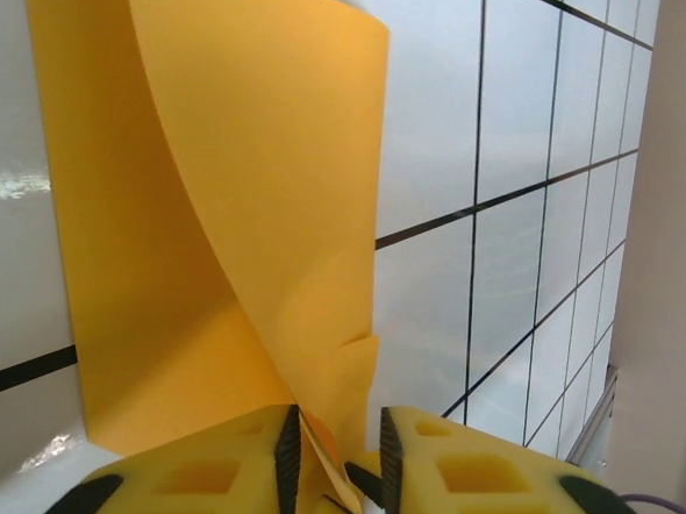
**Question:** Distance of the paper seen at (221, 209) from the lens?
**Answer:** 4 inches.

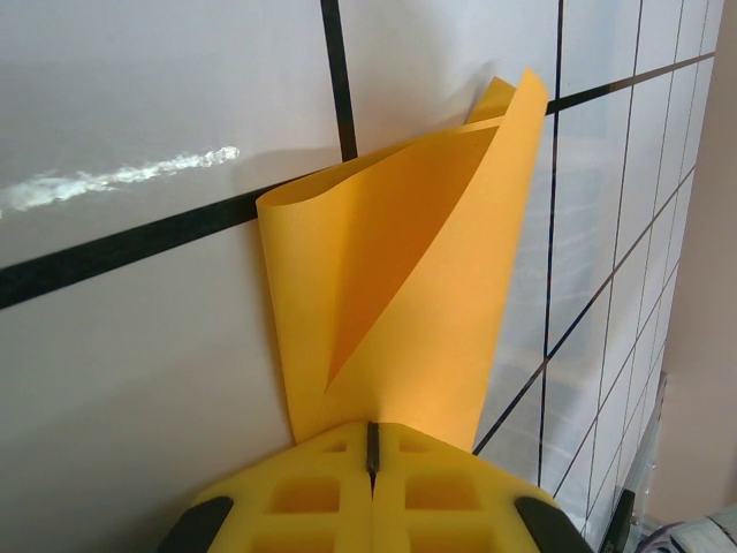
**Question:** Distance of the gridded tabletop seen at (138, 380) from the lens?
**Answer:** 2 inches.

